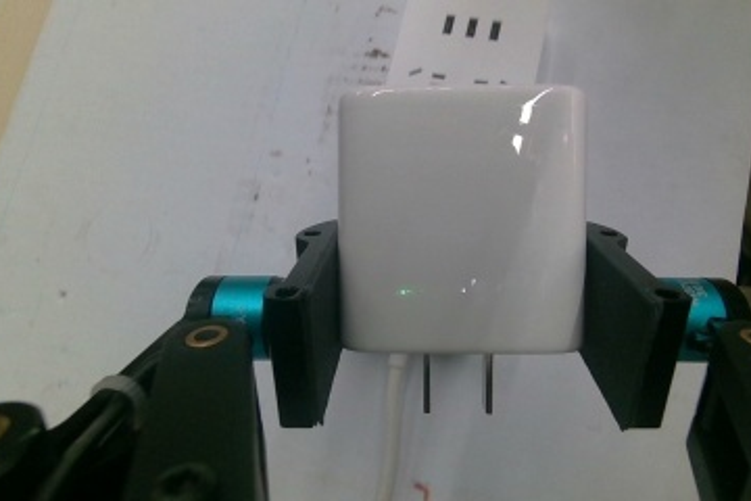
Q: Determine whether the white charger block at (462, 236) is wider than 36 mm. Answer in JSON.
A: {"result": true}
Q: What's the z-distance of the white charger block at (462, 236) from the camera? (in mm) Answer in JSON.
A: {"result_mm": 88}
